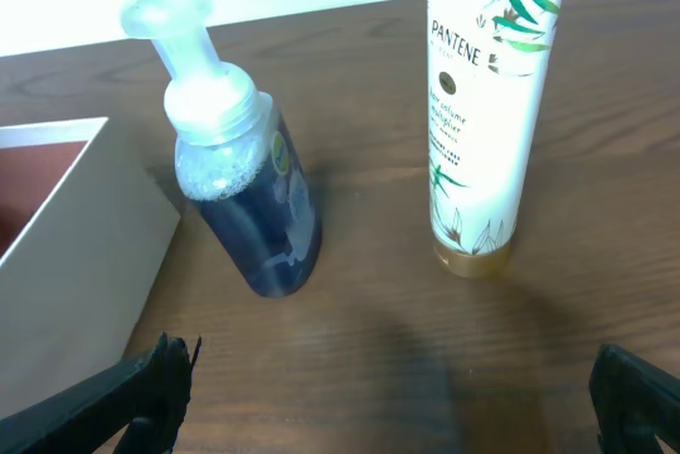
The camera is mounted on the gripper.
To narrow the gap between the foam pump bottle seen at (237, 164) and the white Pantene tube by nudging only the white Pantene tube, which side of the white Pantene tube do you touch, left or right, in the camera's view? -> Right.
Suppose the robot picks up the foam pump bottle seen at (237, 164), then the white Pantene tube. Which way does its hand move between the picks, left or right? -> Right.
